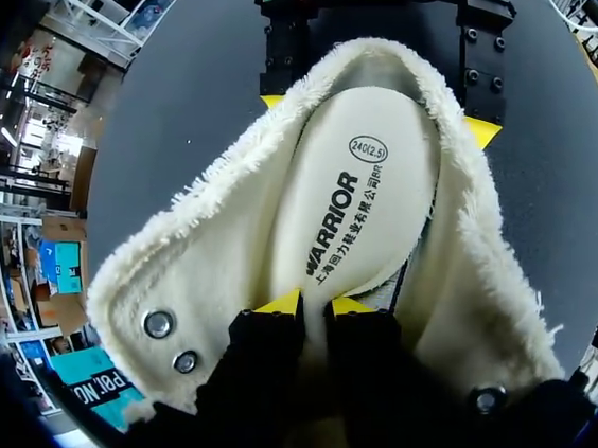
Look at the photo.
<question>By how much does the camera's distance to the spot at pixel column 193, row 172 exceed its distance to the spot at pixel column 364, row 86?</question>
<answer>Roughly 72 mm</answer>
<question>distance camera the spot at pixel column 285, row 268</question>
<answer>Roughly 95 mm</answer>
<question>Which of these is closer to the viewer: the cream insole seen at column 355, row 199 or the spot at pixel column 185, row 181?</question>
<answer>The cream insole seen at column 355, row 199</answer>
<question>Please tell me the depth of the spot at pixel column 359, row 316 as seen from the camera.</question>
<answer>Roughly 76 mm</answer>
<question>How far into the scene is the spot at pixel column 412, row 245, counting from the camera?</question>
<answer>Roughly 78 mm</answer>
